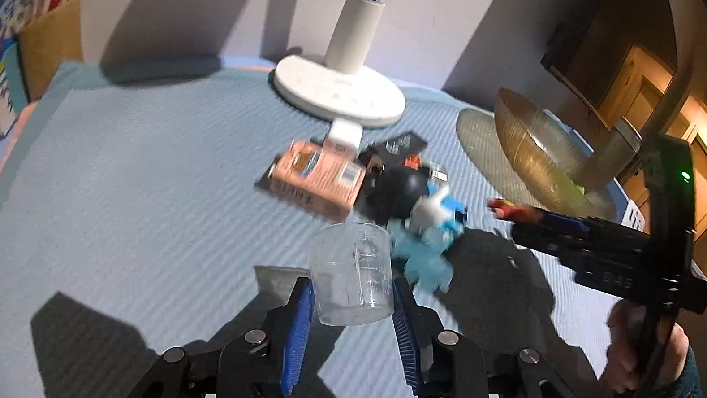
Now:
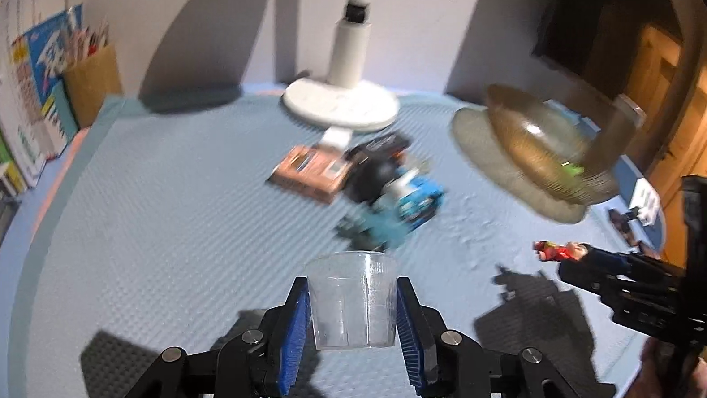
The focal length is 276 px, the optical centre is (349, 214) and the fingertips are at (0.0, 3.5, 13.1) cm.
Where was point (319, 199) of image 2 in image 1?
[327, 215]
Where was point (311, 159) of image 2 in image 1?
[317, 161]
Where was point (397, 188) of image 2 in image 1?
[430, 209]
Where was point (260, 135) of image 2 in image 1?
[246, 121]
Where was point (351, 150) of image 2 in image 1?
[364, 152]
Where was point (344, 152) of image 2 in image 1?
[357, 154]
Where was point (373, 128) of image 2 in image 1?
[380, 123]
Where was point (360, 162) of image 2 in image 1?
[378, 168]
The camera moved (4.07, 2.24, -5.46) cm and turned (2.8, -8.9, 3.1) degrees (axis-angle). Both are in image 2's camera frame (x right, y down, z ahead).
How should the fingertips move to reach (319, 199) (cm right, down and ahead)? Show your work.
In image 1: (327, 215)
Lens distortion: small
With the camera's turn undone = (327, 215) rotated by (-2.8, 8.9, -3.1) degrees = (370, 229)
Disparity in x = 370 − 319 = 51 px
Pixels from centre = 370 − 349 = 21 px
Depth = (focal length × move right − pixels from centre × move ahead) / disparity = (276 × 4.07 − 21 × (-5.46)) / 51 = (1123.32 − (-114.66)) / 51 = 1237.98 / 51 = 24.3 cm
Right of the camera = (x − centre x) × depth / focal length = (319 − 349) × 24.3 / 276 = -2.6 cm
Down from the camera = (y − centre y) × depth / focal length = (199 − 214) × 24.3 / 276 = -1.3 cm
From the fingertips = (right, down, depth) − fingertips = (-2.6, -1.3, 24.3) − (0.0, 3.5, 13.1) = (-2.6, -4.8, 11.2) cm
Between the fingers? no
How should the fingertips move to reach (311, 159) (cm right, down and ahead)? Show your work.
In image 1: (317, 161)
Lens distortion: small
With the camera's turn undone = (317, 161) rotated by (-2.8, 8.9, -3.1) degrees = (358, 176)
Disparity in x = 358 − 311 = 47 px
Pixels from centre = 358 − 349 = 9 px
Depth = (focal length × move right − pixels from centre × move ahead) / disparity = (276 × 4.07 − 9 × (-5.46)) / 47 = (1123.32 − (-49.14)) / 47 = 1172.46 / 47 = 24.9 cm
Right of the camera = (x − centre x) × depth / focal length = (311 − 349) × 24.9 / 276 = -3.4 cm
Down from the camera = (y − centre y) × depth / focal length = (159 − 214) × 24.9 / 276 = -5.0 cm
From the fingertips = (right, down, depth) − fingertips = (-3.4, -5.0, 24.9) − (0.0, 3.5, 13.1) = (-3.4, -8.5, 11.8) cm
Between the fingers? no
